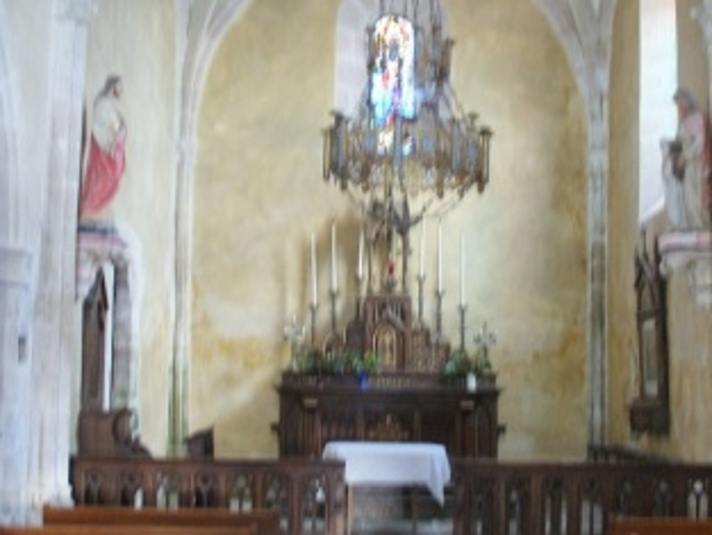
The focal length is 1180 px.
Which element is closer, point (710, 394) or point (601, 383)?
point (710, 394)

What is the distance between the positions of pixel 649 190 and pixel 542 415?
3863 mm

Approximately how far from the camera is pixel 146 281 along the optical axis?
13967 millimetres

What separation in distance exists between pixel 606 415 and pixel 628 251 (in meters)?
2.47

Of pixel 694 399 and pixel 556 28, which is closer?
pixel 694 399

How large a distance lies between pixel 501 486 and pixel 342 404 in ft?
17.3

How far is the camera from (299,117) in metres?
16.4

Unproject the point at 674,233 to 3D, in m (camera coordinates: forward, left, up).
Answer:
(10.31, -2.81, 0.30)

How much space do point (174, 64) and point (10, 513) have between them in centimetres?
782

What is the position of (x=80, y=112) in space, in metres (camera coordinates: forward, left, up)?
(10.12, 2.31, 1.30)

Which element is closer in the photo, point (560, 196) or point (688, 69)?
point (688, 69)

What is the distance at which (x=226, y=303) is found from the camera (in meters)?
16.1

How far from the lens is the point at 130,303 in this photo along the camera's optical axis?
1208 cm

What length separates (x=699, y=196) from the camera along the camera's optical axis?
1033 centimetres

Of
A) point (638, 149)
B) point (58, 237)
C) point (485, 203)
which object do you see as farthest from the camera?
point (485, 203)

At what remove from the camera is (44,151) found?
982 centimetres

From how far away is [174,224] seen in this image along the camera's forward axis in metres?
15.7

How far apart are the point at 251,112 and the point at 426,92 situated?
504cm

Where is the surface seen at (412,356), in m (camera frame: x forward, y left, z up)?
(14.86, -0.72, -1.12)

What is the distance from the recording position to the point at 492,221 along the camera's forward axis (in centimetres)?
1615

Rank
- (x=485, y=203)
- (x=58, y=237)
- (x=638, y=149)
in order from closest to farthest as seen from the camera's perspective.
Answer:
(x=58, y=237), (x=638, y=149), (x=485, y=203)

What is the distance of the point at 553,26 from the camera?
16372 mm

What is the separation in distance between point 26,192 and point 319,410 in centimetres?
590
